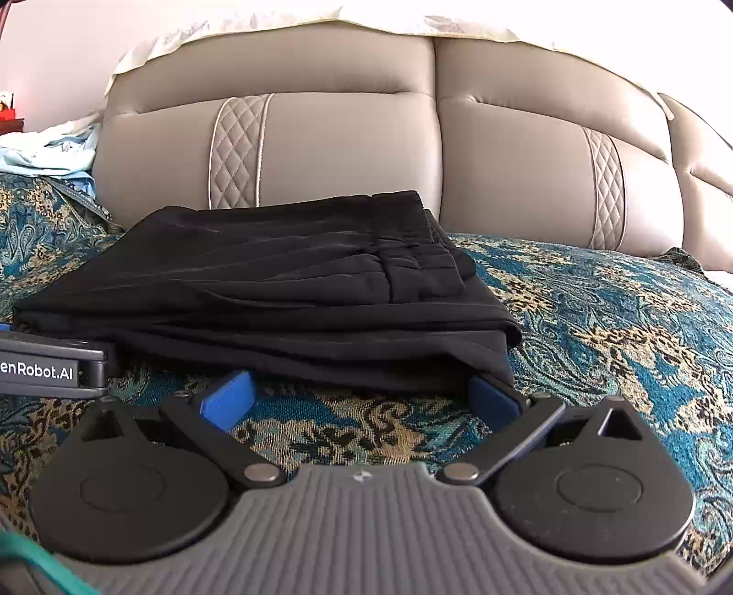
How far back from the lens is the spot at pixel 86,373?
The camera is 10.9 cm from the spot at pixel 86,373.
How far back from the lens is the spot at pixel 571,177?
The camera is 50.3 cm from the spot at pixel 571,177.
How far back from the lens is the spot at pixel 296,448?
The camera is 12.5 cm from the spot at pixel 296,448.
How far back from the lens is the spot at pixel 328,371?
The camera is 15.0 cm from the spot at pixel 328,371.
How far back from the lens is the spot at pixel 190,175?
The camera is 48.3 cm from the spot at pixel 190,175.
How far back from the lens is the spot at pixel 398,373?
The camera is 15.0 cm from the spot at pixel 398,373.
